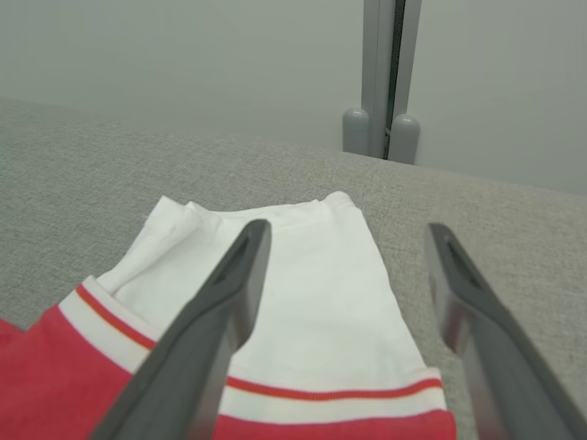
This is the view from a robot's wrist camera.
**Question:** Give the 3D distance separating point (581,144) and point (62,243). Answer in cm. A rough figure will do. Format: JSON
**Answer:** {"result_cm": 54}

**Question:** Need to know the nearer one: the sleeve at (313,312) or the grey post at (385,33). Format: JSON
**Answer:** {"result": "sleeve"}

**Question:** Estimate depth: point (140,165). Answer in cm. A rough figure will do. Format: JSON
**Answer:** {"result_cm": 28}

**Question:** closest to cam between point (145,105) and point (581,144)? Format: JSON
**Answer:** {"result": "point (581,144)"}

